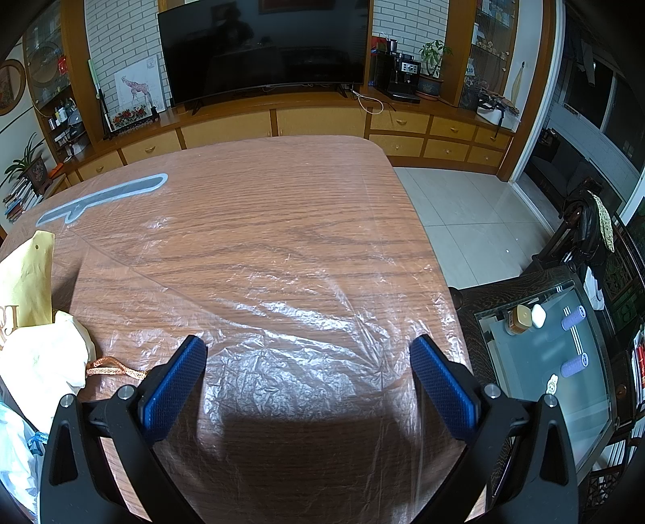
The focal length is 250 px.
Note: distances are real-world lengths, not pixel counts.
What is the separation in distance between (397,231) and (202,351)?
12.9 centimetres

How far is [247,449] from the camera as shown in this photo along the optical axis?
0.262ft

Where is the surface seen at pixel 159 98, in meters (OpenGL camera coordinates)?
(-1.079, 1.234, -1.193)

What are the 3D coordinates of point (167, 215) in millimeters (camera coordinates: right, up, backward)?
(-107, 43, -160)

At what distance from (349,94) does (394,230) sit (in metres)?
1.537

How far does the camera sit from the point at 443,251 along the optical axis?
3.682ft

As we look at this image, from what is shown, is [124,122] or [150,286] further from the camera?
[124,122]

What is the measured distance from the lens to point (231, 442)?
0.081 meters

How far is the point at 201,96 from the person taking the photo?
1.115 meters

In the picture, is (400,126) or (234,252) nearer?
(234,252)

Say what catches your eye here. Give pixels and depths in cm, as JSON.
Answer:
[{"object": "desk", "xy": [282, 250], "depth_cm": 13.9}]

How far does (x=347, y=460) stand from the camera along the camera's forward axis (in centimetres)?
7.8

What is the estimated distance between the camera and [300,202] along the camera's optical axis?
16.3cm

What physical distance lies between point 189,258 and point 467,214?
63.57 inches

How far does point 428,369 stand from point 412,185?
5.245 ft

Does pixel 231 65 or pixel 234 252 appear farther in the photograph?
pixel 231 65

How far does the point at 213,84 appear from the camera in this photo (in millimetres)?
1073

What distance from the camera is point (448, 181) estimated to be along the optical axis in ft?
4.956
